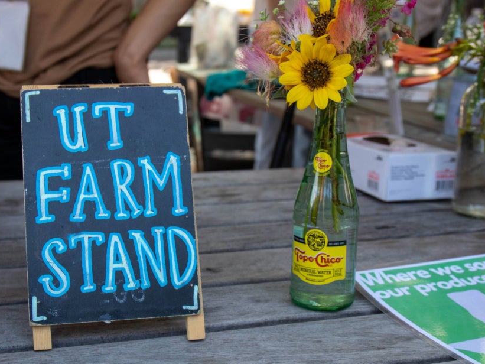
- How far would I have to move to get from the white cardboard box at (400, 168) to the chalkboard a-frame sign at (107, 205) in a straight line?
- That's roughly 52.3 cm.
- distance camera the white cardboard box
- 126.8 cm, roughly.
- Where along the depth axis is the chalkboard a-frame sign at (107, 205), counting from the camera?
- Looks like 87.4 cm.
- Find the depth of the spot at (377, 175).
- It's roughly 127.7 cm from the lens.
- Work out whether the spot at (126, 294) or the spot at (472, 268) is the more distant one.
- Farther: the spot at (472, 268)
- Find out if the spot at (42, 211) is farther than 40 cm from the camera
(yes/no)
- yes
